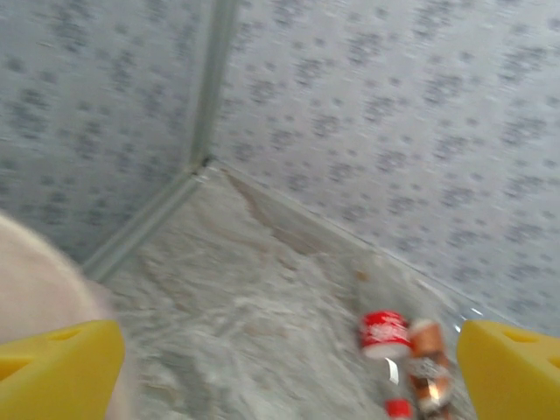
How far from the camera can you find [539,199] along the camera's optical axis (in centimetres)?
48.4

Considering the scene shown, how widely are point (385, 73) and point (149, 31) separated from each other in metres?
0.300

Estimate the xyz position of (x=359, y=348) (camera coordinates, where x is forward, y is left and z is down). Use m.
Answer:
(0.499, -0.109, 0.202)

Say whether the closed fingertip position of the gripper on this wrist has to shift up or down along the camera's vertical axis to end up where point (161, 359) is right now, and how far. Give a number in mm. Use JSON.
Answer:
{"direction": "down", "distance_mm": 144}

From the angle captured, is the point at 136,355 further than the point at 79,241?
No

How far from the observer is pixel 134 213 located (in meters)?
0.557

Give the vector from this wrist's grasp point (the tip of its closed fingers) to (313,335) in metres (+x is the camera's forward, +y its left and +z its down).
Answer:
(0.398, -0.041, 0.144)

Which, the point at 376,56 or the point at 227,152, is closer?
the point at 376,56

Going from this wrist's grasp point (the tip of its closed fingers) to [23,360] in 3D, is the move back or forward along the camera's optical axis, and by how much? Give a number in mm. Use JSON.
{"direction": "back", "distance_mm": 24}

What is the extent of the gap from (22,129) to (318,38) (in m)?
0.363

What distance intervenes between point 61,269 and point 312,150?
46.3 centimetres

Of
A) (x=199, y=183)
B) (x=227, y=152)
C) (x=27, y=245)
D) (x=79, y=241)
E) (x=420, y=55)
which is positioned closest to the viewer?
(x=27, y=245)

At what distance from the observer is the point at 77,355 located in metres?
0.075

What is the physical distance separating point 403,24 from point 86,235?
1.647ft

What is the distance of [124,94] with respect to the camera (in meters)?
0.401

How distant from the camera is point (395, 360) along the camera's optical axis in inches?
19.30

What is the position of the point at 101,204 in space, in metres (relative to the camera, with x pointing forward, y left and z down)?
(0.473, 0.253, -0.009)

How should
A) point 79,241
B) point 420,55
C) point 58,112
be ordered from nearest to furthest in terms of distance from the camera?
1. point 58,112
2. point 420,55
3. point 79,241

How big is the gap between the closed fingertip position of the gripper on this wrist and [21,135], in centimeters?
32.7

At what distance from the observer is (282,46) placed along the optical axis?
0.493 m

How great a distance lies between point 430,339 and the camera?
1.548 feet

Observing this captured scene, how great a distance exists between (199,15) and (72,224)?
0.322m

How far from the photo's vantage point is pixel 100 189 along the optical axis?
0.451 meters

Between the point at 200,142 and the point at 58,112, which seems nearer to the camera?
the point at 58,112

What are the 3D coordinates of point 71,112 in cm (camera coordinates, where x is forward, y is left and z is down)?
(33.9, 21.2, -9.8)

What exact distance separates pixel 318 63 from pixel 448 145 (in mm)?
219

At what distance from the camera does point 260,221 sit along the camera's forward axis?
23.43 inches
